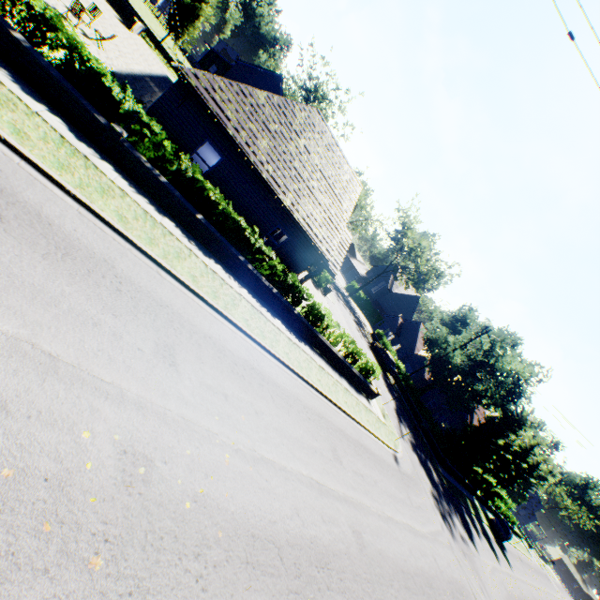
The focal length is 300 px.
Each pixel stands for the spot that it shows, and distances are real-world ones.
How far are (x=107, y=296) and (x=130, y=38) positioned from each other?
96.3 ft

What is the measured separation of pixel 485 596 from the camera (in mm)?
17203

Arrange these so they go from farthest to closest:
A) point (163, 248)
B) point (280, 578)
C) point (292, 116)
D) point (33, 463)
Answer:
1. point (292, 116)
2. point (163, 248)
3. point (280, 578)
4. point (33, 463)

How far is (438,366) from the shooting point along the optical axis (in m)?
35.8

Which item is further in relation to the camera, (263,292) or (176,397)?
(263,292)

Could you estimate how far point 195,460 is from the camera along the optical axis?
6.00 metres

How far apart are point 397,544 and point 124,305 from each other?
13.0 meters

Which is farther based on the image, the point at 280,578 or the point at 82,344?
the point at 280,578

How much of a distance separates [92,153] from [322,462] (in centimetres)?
1248

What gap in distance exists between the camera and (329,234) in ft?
57.3

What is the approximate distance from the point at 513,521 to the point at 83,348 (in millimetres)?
71357

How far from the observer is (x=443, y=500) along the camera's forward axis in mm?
22719

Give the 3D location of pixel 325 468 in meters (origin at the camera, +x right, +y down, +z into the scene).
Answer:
(0.88, 5.77, 10.29)

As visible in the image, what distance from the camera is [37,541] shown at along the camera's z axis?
3516mm

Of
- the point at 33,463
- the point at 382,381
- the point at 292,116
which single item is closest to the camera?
the point at 33,463

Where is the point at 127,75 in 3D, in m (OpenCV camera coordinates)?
(-10.13, -13.14, 17.56)

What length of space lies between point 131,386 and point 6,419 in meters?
1.95

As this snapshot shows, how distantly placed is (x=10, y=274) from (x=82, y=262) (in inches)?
60.9

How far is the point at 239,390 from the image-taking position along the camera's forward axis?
8.68 meters

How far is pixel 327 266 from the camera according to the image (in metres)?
17.3

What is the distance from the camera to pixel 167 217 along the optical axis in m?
11.0

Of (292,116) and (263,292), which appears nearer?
(263,292)

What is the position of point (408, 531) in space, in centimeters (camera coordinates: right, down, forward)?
(478, 1021, 1325)
